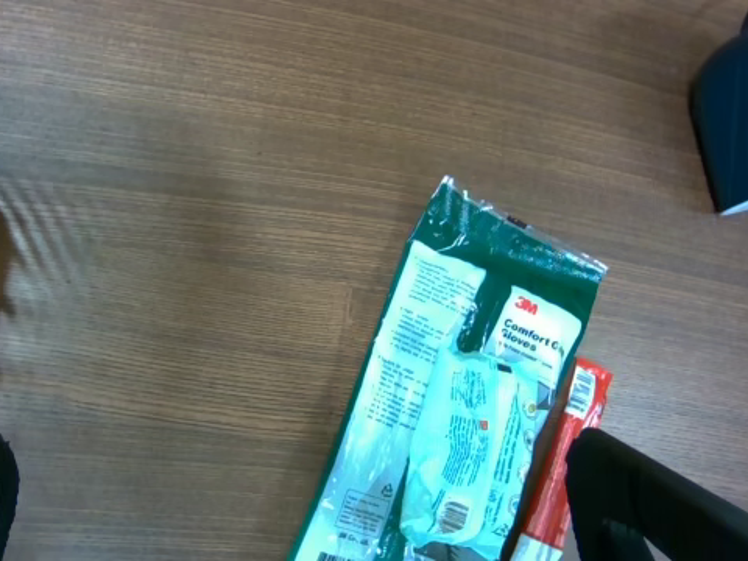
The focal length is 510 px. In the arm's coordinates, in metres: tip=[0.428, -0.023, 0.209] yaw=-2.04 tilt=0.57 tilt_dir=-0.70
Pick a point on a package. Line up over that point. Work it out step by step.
Package: pixel (491, 282)
Where the gripper would land: (249, 371)
Offset right in the picture ≈ 0.154 m
Offset up in the picture ≈ 0.058 m
Picture right, in the arm's axes = (cos(yaw), sin(yaw)) = (cos(-2.04), sin(-2.04)) = (-0.452, -0.892)
Picture up, in the arm's axes = (-sin(yaw), cos(yaw)) = (0.892, -0.452)
Move = offset right × picture right + offset up × picture up = 0.154 × (-0.452, -0.892) + 0.058 × (0.892, -0.452) = (-0.018, -0.164) m
New position = tip + move = (0.428, -0.023) + (-0.018, -0.164) = (0.410, -0.187) m
Distance to move = √((-0.018)² + (-0.164)²) = 0.165 m
Lined up before moving (within 0.02 m)? 0.165 ≥ 0.02, so no
